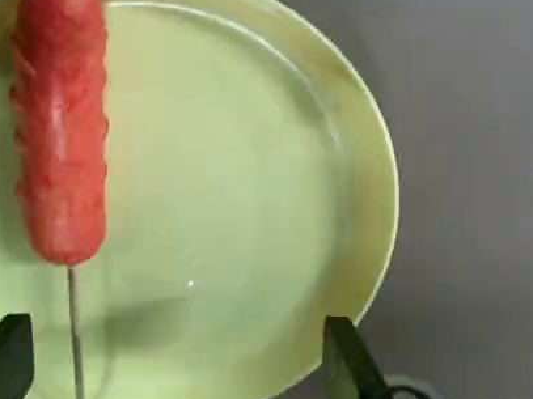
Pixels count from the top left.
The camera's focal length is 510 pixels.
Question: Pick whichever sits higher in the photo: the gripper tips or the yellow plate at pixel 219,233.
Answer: the yellow plate at pixel 219,233

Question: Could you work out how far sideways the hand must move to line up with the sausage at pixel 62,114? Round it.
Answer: 3cm to the left

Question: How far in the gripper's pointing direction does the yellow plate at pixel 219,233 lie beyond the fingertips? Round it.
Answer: around 4cm

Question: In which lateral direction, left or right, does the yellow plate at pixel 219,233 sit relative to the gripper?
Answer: right

